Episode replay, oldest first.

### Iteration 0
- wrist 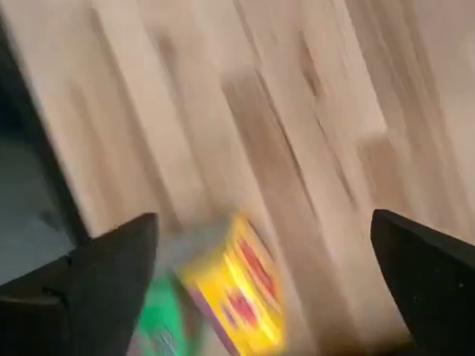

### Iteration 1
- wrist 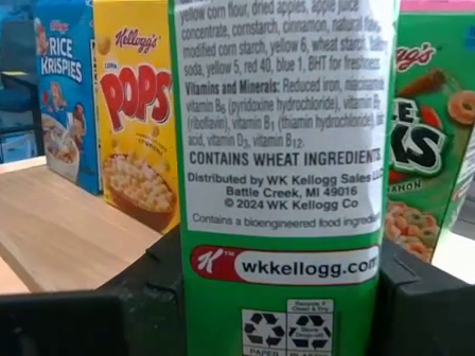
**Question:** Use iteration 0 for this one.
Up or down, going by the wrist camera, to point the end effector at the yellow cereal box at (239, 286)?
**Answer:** I'd say down.

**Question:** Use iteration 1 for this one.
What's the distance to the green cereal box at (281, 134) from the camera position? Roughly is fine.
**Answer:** It's about 6 centimeters away.

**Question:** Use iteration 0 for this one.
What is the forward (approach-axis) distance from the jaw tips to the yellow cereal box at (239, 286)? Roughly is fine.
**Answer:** About 9 centimeters, forward only.

